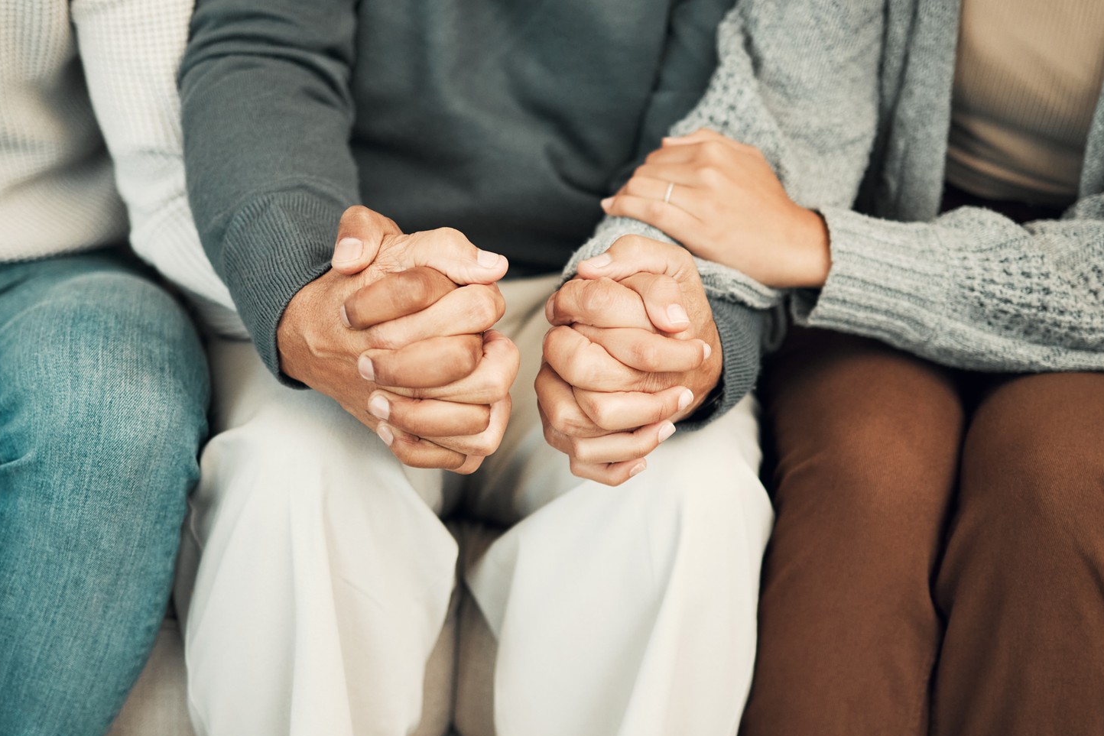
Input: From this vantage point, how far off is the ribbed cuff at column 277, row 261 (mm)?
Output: 649 millimeters
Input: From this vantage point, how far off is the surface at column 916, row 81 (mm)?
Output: 809 millimeters
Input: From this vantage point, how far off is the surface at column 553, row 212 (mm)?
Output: 859 millimeters
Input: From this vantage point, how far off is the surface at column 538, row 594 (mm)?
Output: 696 millimeters
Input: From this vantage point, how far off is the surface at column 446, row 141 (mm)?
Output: 833 millimeters
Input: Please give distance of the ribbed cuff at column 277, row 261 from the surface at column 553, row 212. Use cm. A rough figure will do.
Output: 27 centimeters
